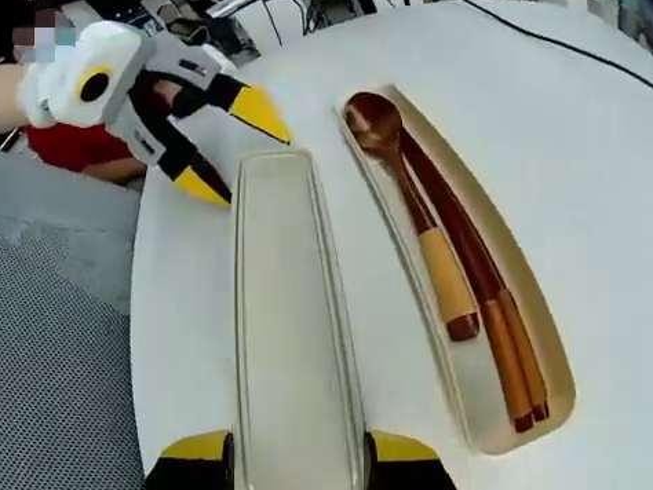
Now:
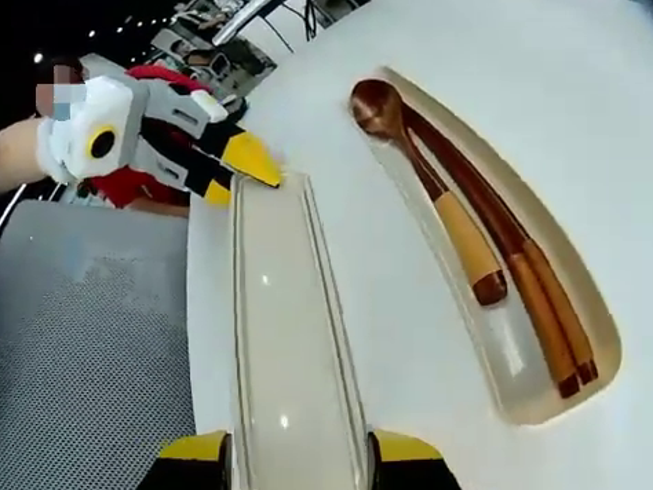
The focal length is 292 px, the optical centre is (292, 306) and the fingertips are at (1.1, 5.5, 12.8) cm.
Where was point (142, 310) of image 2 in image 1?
[87, 289]
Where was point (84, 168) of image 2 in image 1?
[69, 111]
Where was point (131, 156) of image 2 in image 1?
[114, 113]
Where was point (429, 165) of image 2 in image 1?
[419, 196]
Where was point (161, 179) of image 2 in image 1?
[134, 150]
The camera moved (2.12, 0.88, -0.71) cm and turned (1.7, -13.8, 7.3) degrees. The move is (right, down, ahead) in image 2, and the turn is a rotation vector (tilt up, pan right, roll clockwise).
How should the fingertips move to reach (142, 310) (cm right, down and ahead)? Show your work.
Same point in image 1: (87, 289)
Lens distortion: too large to triangulate
Depth by eye ~ 28.1 cm
Right of the camera ~ -15.9 cm
Down from the camera ~ 0.4 cm
Offset = (right, down, depth) - fingertips = (-15.9, 0.4, 28.1) - (1.1, 5.5, 12.8) = (-17.0, -5.1, 15.3) cm
Between the fingers? no
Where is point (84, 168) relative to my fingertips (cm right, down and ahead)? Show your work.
Same point in image 1: (69, 111)
Lens distortion: too large to triangulate
Depth by eye ~ 14.8 cm
Right of the camera ~ -14.5 cm
Down from the camera ~ -9.6 cm
Offset = (right, down, depth) - fingertips = (-14.5, -9.6, 14.8) - (1.1, 5.5, 12.8) = (-15.6, -15.1, 2.0) cm
Between the fingers? no
